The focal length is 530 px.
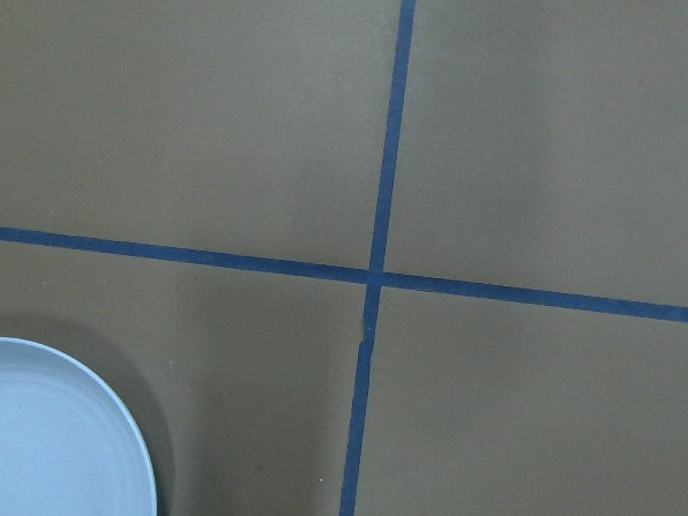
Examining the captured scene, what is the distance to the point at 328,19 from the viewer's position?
1.301 feet

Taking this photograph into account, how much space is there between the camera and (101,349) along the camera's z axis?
0.384 metres

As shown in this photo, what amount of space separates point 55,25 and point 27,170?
11.5 cm

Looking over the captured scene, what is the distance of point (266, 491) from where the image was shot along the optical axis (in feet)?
1.203

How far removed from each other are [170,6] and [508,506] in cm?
43.4

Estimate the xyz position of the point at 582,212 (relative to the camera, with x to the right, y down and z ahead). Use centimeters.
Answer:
(16.5, -3.1, 37.2)

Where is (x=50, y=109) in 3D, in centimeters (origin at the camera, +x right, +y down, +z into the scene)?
(-22.3, -11.3, 40.3)

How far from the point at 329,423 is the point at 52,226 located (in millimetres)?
249

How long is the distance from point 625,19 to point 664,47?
3.4 cm

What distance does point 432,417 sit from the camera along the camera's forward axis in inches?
14.37

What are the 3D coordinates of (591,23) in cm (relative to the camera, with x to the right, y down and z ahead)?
(17.7, -16.8, 38.4)

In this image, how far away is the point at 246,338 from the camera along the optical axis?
0.378 meters

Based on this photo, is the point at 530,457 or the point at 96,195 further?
the point at 96,195

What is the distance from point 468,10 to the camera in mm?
391

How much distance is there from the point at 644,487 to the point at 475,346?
14.3 centimetres

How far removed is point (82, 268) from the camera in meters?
0.390

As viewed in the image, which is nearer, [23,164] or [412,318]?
[412,318]

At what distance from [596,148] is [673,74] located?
3.01 inches

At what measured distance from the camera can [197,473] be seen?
37.1 cm

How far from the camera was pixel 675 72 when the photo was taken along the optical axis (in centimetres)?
37.8

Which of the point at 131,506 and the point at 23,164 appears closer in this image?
the point at 131,506
